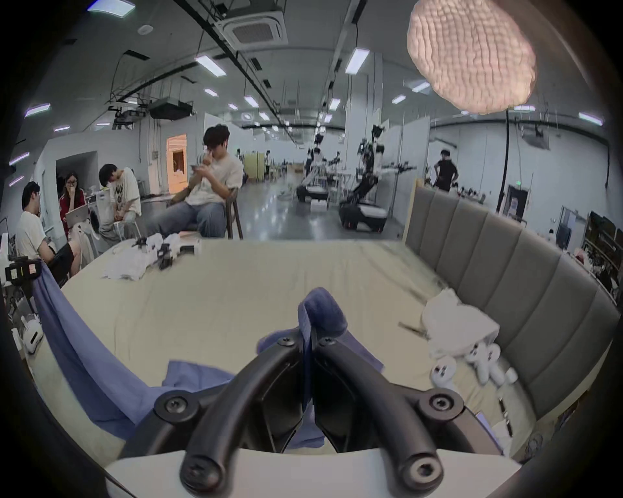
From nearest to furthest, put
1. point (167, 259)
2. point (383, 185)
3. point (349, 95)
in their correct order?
point (167, 259) → point (383, 185) → point (349, 95)

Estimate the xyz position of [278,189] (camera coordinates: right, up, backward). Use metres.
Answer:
(-0.979, 1.790, -5.298)

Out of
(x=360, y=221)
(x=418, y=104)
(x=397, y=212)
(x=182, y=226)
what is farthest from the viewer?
(x=418, y=104)

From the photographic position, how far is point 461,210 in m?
0.564

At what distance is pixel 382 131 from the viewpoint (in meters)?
2.108

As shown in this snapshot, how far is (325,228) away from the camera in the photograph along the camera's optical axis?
2.668 metres

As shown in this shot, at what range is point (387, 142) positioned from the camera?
10.402ft

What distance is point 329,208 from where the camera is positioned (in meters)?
3.656

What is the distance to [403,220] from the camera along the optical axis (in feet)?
9.238

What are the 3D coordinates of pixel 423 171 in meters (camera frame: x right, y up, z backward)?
(1.523, 1.051, -2.063)

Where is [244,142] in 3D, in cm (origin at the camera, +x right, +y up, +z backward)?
(-268.7, 428.4, -625.7)

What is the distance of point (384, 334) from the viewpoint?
451 mm

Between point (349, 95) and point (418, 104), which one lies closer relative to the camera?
point (349, 95)

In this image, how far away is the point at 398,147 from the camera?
2.763 m

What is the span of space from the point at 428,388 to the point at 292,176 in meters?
7.131

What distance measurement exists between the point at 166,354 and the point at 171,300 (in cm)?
22.7

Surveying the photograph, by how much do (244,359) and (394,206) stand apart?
3442mm

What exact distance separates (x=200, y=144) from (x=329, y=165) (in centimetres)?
515.0

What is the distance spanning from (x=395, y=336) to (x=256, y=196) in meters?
4.750

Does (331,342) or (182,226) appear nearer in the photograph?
(331,342)

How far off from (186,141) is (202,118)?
1049mm

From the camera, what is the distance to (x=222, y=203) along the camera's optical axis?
1.335 meters

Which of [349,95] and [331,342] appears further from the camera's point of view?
[349,95]
